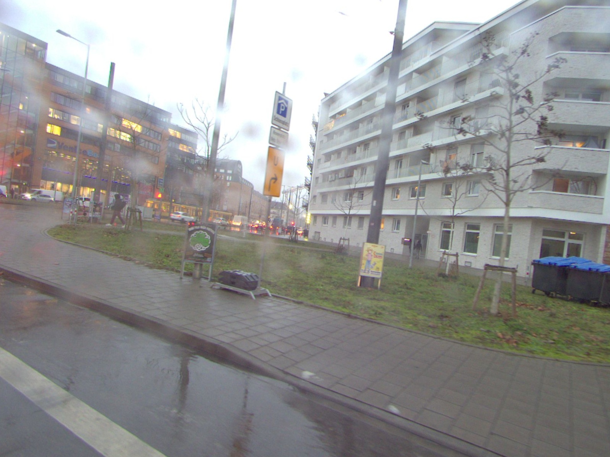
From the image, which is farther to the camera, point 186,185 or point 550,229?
point 186,185

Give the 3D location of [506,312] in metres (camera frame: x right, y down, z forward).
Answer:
(4.82, 1.93, 8.73)

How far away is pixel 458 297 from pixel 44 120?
92808 millimetres

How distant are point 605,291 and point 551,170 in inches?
354

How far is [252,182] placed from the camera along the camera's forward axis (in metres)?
7.30

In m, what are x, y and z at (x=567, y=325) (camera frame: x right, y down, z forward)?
(5.81, 2.07, 7.99)

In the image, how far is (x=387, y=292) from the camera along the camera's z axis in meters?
10.0

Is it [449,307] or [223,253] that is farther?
[223,253]

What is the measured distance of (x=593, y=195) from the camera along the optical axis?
23112mm

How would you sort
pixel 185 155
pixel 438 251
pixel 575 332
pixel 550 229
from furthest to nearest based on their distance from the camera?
pixel 438 251
pixel 550 229
pixel 185 155
pixel 575 332

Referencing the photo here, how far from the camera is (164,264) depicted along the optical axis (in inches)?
391

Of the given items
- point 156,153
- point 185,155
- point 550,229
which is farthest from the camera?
point 550,229

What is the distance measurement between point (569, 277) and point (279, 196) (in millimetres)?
11757

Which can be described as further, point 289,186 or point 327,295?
point 327,295

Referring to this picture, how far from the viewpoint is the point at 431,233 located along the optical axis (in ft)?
106

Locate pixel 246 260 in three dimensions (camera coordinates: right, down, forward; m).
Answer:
(-2.10, 1.12, 13.68)

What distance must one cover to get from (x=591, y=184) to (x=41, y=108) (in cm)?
9306

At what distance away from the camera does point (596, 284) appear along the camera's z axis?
12.1 meters

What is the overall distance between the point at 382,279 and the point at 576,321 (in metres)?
4.85

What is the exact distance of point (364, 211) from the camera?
4329 centimetres

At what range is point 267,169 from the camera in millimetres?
7082

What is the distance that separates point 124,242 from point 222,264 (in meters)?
5.69

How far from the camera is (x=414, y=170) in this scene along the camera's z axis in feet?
113
